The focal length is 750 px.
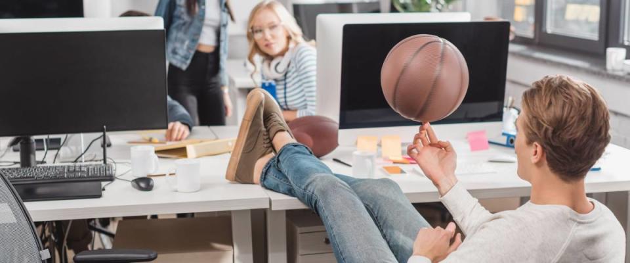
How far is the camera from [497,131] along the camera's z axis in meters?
2.57

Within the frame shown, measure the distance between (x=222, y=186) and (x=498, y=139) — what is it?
108 cm

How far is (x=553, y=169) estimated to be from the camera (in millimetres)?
1437

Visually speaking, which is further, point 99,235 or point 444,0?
point 444,0

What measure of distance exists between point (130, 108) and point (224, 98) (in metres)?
1.78

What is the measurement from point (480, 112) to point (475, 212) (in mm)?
908

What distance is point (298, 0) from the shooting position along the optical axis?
5.29 meters

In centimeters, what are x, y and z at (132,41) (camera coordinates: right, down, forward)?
(-55, -27, 227)

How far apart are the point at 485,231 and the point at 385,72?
708 millimetres

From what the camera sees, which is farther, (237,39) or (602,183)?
(237,39)

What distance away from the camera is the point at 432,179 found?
5.87ft

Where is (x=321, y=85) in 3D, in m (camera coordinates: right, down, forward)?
(0.02, -0.15, 2.49)

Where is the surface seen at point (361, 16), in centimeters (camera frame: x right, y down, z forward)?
(16, -38, 251)

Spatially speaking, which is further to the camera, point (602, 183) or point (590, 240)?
point (602, 183)

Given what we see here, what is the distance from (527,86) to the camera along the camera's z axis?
164 inches

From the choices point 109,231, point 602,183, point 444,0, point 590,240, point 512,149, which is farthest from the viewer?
point 444,0

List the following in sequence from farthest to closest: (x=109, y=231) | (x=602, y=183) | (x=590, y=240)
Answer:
(x=109, y=231), (x=602, y=183), (x=590, y=240)

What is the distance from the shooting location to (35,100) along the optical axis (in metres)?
2.23

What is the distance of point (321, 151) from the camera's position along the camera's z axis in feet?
7.99

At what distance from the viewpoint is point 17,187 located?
80.4 inches

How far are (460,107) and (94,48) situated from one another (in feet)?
3.91

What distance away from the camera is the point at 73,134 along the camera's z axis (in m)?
2.51

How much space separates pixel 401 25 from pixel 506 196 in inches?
25.6
